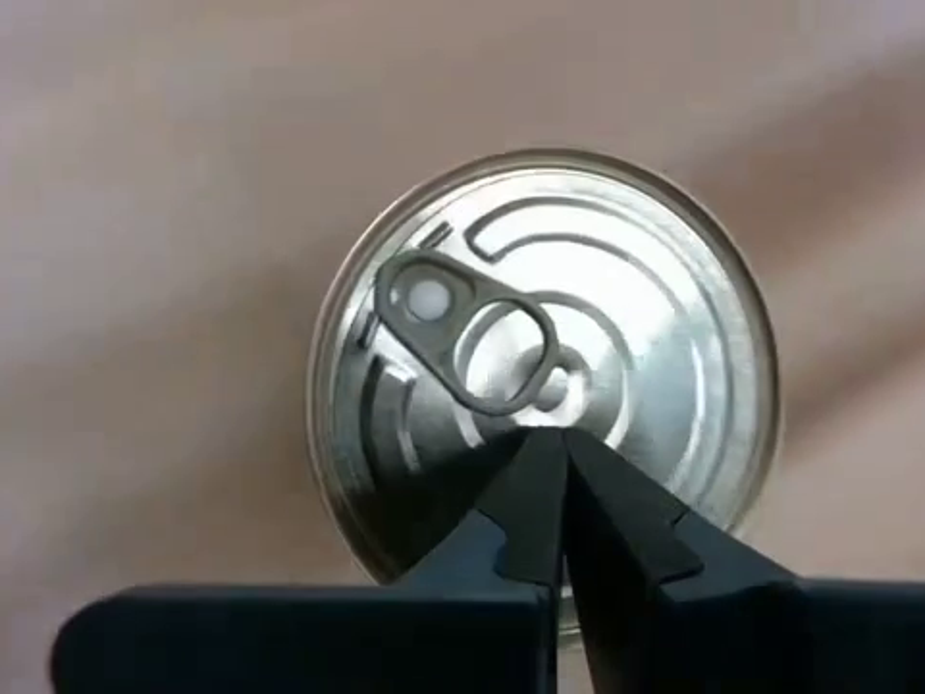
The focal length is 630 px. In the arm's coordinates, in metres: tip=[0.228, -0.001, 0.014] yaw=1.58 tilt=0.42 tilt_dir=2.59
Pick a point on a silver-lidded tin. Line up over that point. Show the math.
Silver-lidded tin: at (544, 367)
Where the gripper would land: (524, 439)
Offset right in the image ≈ 0.003 m
Offset up in the image ≈ 0.016 m
Image right, in the arm's axes = (cos(yaw), sin(yaw)) = (cos(1.58), sin(1.58)) = (-0.009, 1.000)
Image up, in the arm's axes = (-sin(yaw), cos(yaw)) = (-1.000, -0.009)
Move = offset right × image right + offset up × image up = 0.003 × (-0.009, 1.000) + 0.016 × (-1.000, -0.009) = (-0.016, 0.003) m
New position = tip + move = (0.228, -0.001) + (-0.016, 0.003) = (0.212, 0.002) m
Length of the move = √((-0.016)² + 0.003²) = 0.016 m
Lined up before moving (within 0.02 m)? 0.016 < 0.02, so yes
